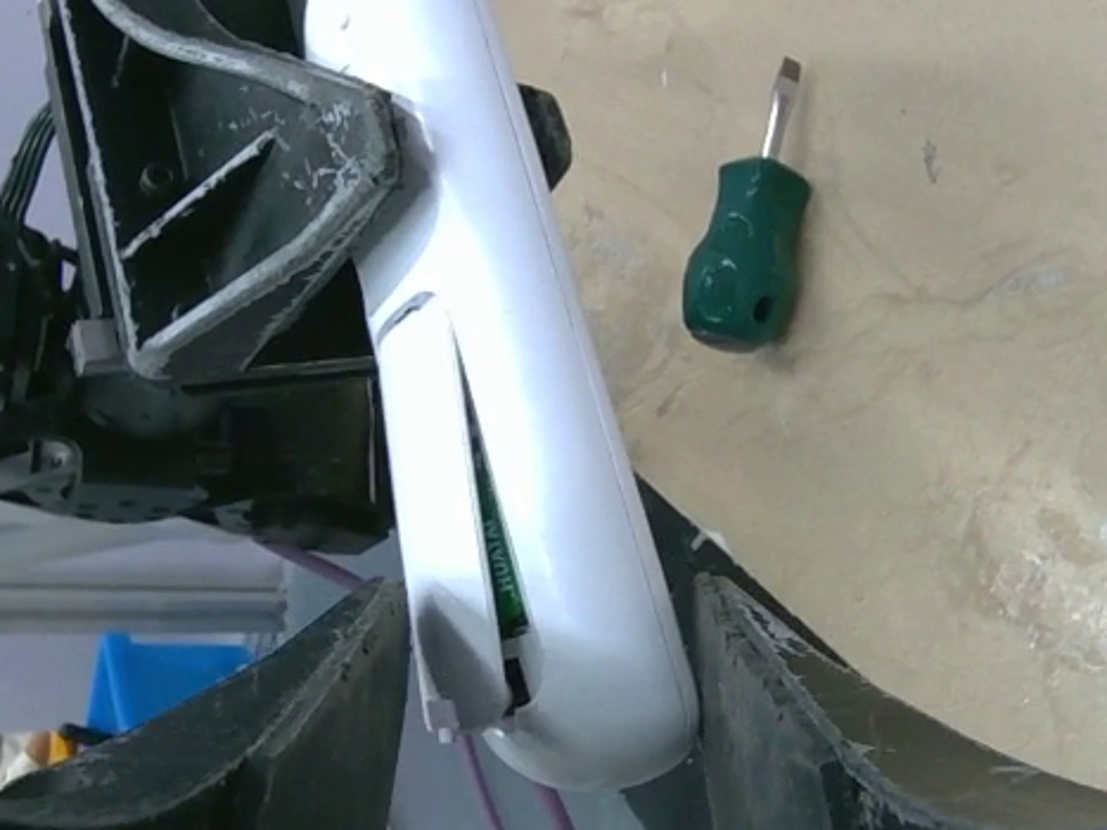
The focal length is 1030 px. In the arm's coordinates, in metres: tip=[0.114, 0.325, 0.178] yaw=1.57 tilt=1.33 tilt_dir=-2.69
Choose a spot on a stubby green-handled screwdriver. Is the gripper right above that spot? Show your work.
Stubby green-handled screwdriver: pixel (743, 259)
Going straight down, the gripper lands at: (543, 604)
Error right in the picture ≈ -0.098 m, after correcting for the viewing angle (in raw pixels, the point is right of the landing spot)
Error up in the picture ≈ 0.116 m
Picture right, in the arm's axes = (cos(yaw), sin(yaw)) = (cos(1.57), sin(1.57)) = (0.001, 1.000)
Picture up, in the arm's axes = (-sin(yaw), cos(yaw)) = (-1.000, 0.001)
Move = error right · picture right + error up · picture up = -0.098 · (0.001, 1.000) + 0.116 · (-1.000, 0.001) = (-0.116, -0.098) m
Goal = tip + move = (0.114, 0.325) + (-0.116, -0.098) = (-0.002, 0.227) m
Length of the move = √((-0.116)² + (-0.098)²) = 0.152 m
Lined up (within 0.02 m)? 0.152 ≥ 0.02, so no
